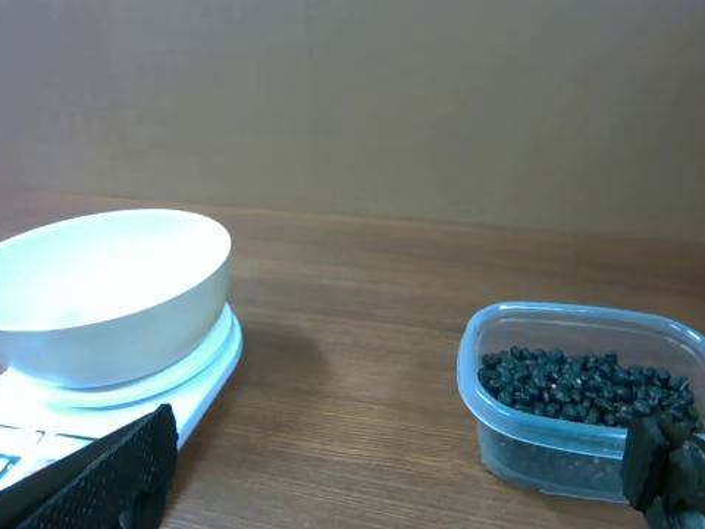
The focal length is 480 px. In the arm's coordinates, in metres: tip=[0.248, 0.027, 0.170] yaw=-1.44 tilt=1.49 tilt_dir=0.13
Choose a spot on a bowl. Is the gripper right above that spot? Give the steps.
Bowl: at (87, 300)
Going straight down, the gripper lands: below the image
Error right in the image ≈ -0.253 m
Error up in the image ≈ 0.246 m
Image right, in the arm's axes = (cos(yaw), sin(yaw)) = (cos(-1.44), sin(-1.44)) = (0.130, -0.991)
Image up, in the arm's axes = (-sin(yaw), cos(yaw)) = (0.991, 0.130)
Move = error right × image right + error up × image up = -0.253 × (0.130, -0.991) + 0.246 × (0.991, 0.130) = (0.211, 0.283) m
New position = tip + move = (0.248, 0.027) + (0.211, 0.283) = (0.459, 0.310) m
Length of the move = √(0.211² + 0.283²) = 0.353 m
Lined up (within 0.02 m)? 0.353 ≥ 0.02, so no
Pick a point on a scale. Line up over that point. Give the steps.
Scale: at (25, 423)
Going straight down, the gripper lands: below the image
Error right in the image ≈ -0.236 m
Error up in the image ≈ 0.141 m
Image right, in the arm's axes = (cos(yaw), sin(yaw)) = (cos(-1.44), sin(-1.44)) = (0.130, -0.991)
Image up, in the arm's axes = (-sin(yaw), cos(yaw)) = (0.991, 0.130)
Move = error right × image right + error up × image up = -0.236 × (0.130, -0.991) + 0.141 × (0.991, 0.130) = (0.109, 0.252) m
New position = tip + move = (0.248, 0.027) + (0.109, 0.252) = (0.357, 0.279) m
Length of the move = √(0.109² + 0.252²) = 0.275 m
Lined up to begin with (within 0.02 m)? 0.275 ≥ 0.02, so no
